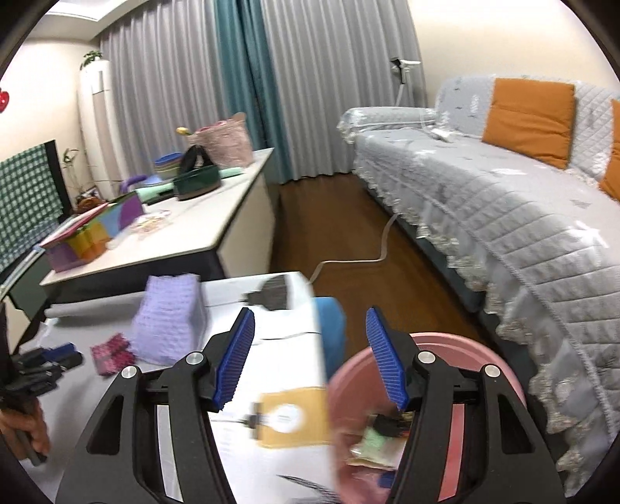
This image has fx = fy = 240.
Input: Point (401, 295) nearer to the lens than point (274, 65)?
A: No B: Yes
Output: B
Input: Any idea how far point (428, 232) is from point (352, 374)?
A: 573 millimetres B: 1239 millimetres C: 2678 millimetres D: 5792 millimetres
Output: A
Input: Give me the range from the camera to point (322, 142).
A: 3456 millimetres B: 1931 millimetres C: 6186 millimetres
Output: B
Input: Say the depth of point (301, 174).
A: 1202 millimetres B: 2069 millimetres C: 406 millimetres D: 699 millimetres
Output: B
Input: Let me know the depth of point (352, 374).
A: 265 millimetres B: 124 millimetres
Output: A
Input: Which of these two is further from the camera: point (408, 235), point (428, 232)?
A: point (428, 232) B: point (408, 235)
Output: B
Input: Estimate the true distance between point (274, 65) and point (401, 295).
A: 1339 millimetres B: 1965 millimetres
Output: B
